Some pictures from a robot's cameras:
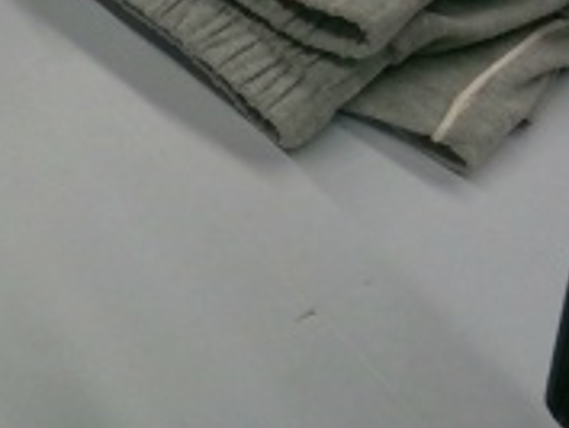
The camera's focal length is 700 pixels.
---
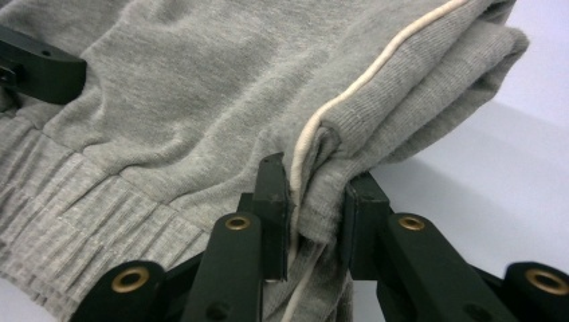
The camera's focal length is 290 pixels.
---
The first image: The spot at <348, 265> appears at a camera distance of nineteen centimetres.
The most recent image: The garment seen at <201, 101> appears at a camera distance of twelve centimetres.
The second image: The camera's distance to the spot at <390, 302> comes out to seven centimetres.
